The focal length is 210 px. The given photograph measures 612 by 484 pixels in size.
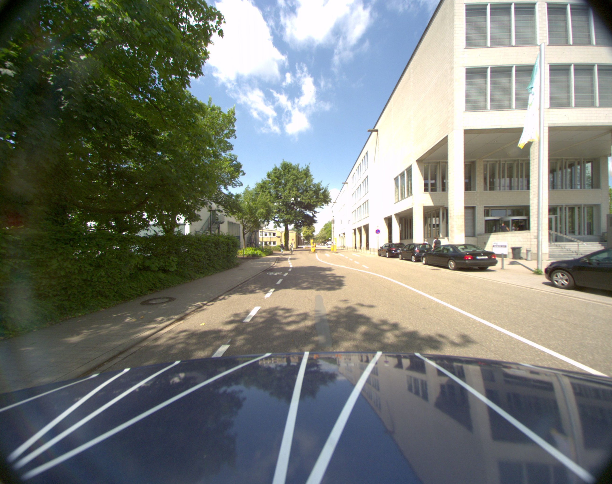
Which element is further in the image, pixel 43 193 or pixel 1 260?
pixel 43 193

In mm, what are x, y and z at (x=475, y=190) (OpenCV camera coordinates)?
(15697, -5047, 20060)

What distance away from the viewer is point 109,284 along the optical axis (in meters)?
5.42

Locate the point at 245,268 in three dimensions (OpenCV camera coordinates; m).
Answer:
(-3.99, 1.57, 14.02)

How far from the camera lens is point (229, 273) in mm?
11701

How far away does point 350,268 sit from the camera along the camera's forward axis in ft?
43.7

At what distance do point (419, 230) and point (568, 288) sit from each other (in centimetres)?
1364

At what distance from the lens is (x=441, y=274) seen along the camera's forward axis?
11.3 meters

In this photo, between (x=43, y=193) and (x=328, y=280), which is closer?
(x=43, y=193)

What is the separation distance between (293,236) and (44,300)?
194 ft

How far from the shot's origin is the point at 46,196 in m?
5.72

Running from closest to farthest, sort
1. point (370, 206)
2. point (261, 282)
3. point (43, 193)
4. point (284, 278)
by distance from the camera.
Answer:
1. point (43, 193)
2. point (261, 282)
3. point (284, 278)
4. point (370, 206)

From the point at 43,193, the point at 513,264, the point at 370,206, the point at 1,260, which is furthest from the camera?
the point at 370,206

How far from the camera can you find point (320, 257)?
23915 mm

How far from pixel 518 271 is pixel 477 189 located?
1181 centimetres

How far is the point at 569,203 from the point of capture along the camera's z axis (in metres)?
19.5

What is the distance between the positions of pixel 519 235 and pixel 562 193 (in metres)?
9.28

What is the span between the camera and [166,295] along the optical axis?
22.7ft

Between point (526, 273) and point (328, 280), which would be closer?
point (328, 280)

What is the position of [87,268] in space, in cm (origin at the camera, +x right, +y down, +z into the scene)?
(-497, 53, 485)

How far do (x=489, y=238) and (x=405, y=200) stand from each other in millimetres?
7796

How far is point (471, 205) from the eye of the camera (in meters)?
19.7

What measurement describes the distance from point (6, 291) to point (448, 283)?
11997mm
